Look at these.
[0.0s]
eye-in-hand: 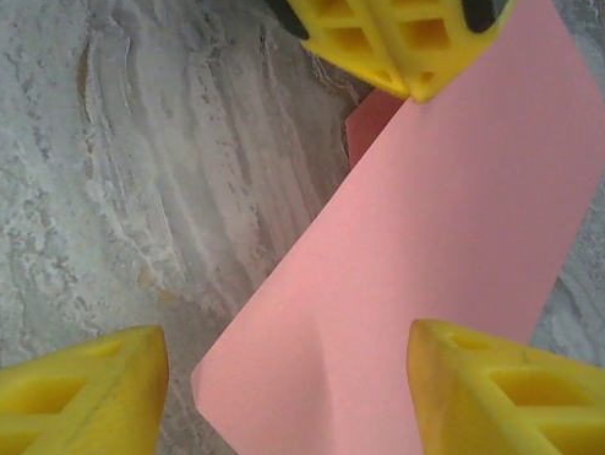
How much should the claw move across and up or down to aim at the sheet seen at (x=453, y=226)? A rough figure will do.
right by 2 in / up by 0 in
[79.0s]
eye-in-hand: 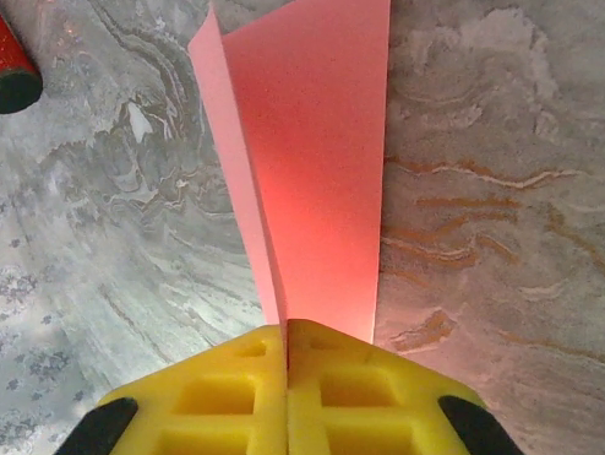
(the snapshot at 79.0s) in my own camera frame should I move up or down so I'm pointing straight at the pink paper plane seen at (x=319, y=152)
up
